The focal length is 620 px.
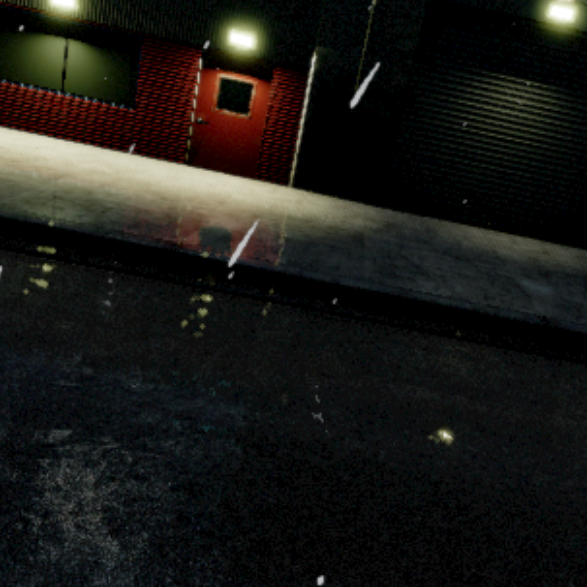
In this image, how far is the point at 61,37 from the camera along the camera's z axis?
42.1 ft

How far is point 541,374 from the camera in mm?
7157

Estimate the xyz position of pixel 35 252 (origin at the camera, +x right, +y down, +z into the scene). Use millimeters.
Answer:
(-3043, -556, 7940)

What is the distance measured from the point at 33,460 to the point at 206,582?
5.10 ft

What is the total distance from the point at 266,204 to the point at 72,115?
4.98 metres

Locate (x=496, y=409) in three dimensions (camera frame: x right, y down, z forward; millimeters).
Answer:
(2087, 1147, 6234)

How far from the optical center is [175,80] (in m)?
12.7

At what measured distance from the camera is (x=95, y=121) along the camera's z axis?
13.2m

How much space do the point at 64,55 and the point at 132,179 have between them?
378cm

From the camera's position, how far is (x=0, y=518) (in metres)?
4.13

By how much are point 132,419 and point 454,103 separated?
1001 cm

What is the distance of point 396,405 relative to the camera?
6006 mm

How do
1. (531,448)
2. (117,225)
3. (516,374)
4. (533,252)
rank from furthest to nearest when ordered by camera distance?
(533,252) > (117,225) > (516,374) > (531,448)

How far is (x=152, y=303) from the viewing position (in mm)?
7261

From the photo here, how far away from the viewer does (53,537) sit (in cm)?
404

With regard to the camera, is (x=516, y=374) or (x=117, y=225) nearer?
(x=516, y=374)

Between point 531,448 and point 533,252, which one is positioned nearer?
point 531,448

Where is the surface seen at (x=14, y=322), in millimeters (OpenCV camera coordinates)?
(-2594, 219, 6362)

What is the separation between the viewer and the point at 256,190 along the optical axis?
12.2 meters

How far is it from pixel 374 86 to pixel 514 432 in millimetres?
8524

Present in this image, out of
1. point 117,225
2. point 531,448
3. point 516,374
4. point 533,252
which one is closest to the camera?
point 531,448

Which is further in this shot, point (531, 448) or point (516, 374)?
point (516, 374)

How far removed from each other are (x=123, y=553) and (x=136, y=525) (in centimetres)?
22
